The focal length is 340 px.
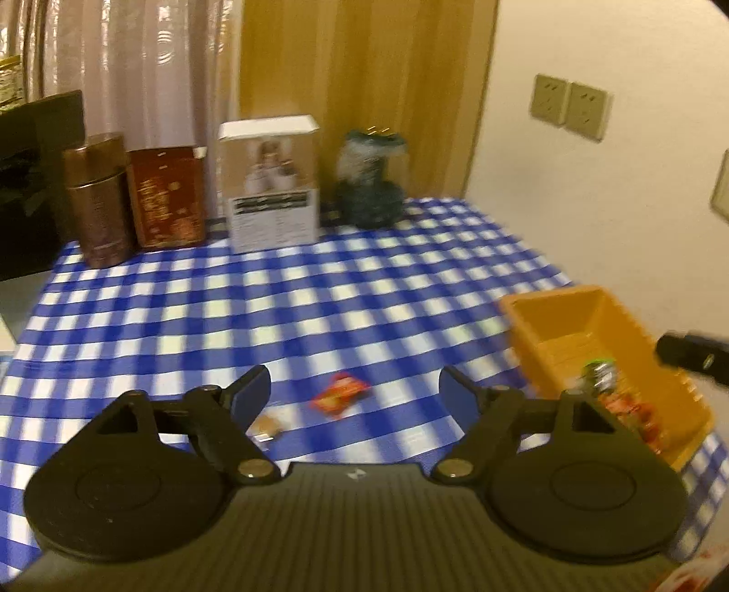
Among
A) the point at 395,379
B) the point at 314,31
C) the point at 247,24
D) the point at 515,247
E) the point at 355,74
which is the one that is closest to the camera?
the point at 395,379

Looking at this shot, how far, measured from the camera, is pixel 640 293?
0.384 metres

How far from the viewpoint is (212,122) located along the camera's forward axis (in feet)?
3.819

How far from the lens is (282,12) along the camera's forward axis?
1.327 ft

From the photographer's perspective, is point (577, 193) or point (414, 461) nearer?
point (414, 461)

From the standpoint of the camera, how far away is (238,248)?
491 mm

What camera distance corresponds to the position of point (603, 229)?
1.443ft

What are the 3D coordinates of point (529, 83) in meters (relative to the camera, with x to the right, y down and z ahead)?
(0.336, -0.392, 0.503)

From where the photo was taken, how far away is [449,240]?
583mm

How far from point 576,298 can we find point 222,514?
454 mm

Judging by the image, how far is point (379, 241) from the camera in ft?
1.826

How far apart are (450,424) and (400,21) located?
63.6 centimetres

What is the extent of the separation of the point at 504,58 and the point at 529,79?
8.6 centimetres

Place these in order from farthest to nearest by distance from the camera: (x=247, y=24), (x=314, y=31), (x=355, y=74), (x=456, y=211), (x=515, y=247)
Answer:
(x=456, y=211) > (x=515, y=247) > (x=355, y=74) > (x=314, y=31) > (x=247, y=24)

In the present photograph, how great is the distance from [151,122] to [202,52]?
0.350 metres

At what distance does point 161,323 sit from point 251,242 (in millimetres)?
190

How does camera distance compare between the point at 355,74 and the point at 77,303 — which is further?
the point at 355,74

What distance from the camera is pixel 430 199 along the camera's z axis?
0.733 m

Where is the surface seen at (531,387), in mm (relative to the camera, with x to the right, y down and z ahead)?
(194, 110, 326)

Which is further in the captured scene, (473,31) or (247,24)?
(473,31)

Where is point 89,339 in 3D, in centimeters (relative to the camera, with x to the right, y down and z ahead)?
(-31.8, 6.2, 31.2)

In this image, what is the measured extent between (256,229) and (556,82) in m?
0.576

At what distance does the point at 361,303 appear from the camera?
1.398ft
